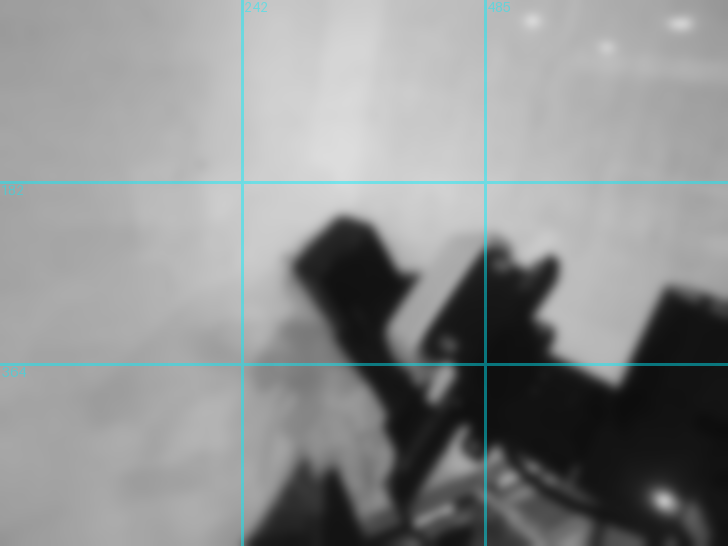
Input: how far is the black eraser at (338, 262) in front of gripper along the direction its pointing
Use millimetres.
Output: 199
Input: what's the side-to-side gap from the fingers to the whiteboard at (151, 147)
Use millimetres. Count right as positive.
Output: -91
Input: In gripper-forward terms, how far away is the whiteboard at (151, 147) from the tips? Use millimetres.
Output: 179
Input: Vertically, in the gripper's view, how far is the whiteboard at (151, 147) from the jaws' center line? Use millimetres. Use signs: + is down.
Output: -1
